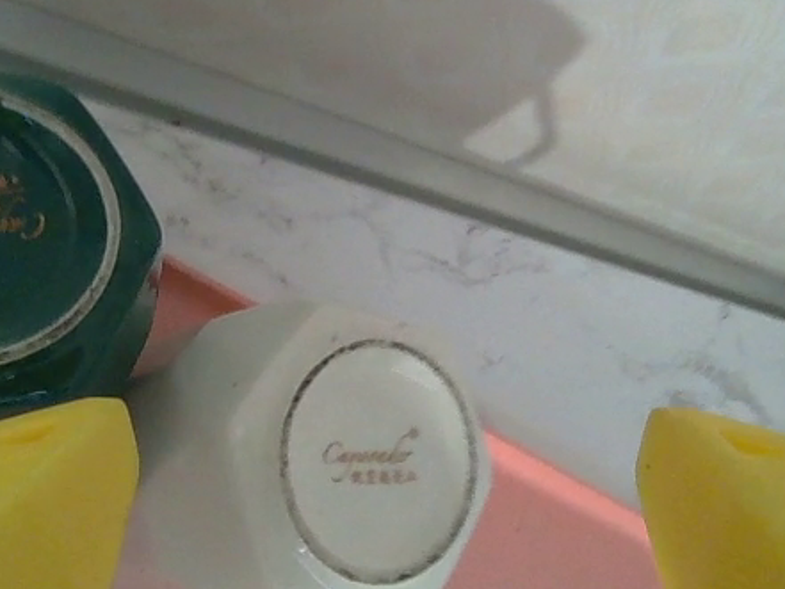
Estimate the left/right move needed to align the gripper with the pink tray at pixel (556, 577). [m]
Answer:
Right 0.07 m
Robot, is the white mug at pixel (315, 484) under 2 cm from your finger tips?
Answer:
No
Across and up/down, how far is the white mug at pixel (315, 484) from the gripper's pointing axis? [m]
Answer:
Left 0.01 m and down 0.03 m
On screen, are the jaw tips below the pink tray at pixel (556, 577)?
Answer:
No
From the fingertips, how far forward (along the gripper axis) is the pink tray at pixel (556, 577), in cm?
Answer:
11 cm
